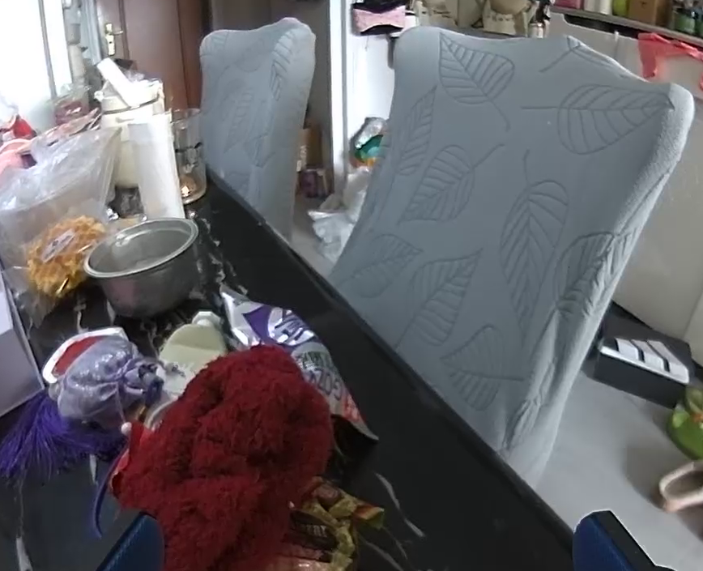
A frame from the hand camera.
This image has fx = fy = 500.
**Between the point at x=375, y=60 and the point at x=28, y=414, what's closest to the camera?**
The point at x=28, y=414

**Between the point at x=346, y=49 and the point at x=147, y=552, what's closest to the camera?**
The point at x=147, y=552

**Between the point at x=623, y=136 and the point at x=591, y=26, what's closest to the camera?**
The point at x=623, y=136

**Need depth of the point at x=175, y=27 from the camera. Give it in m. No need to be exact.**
3.4 metres

